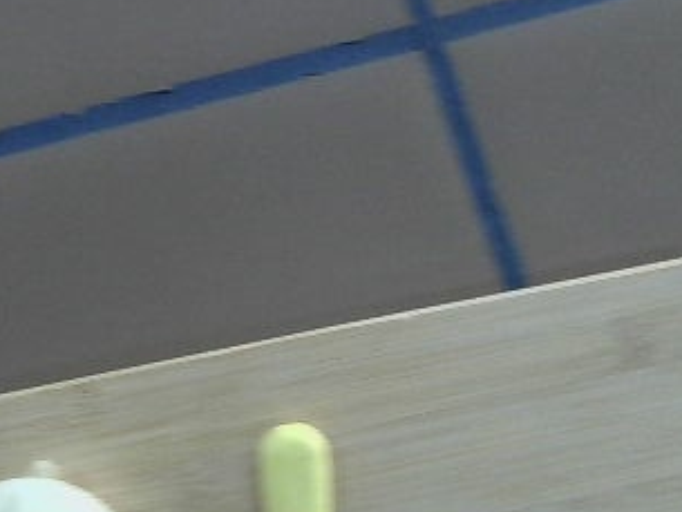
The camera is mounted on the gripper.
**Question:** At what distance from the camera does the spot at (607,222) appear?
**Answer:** The camera is 15.3 inches from the spot at (607,222).

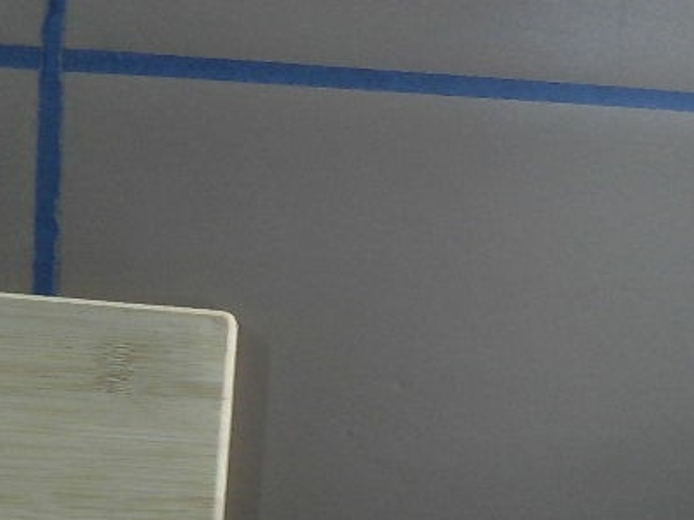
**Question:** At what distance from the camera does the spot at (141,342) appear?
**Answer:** The camera is 12.3 inches from the spot at (141,342).

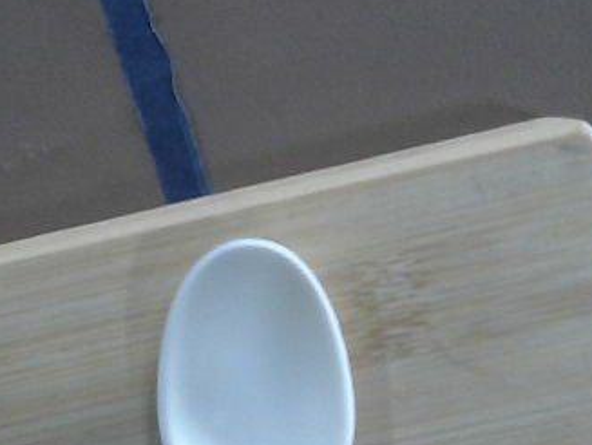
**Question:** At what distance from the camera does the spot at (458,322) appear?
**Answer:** The camera is 6.1 inches from the spot at (458,322).

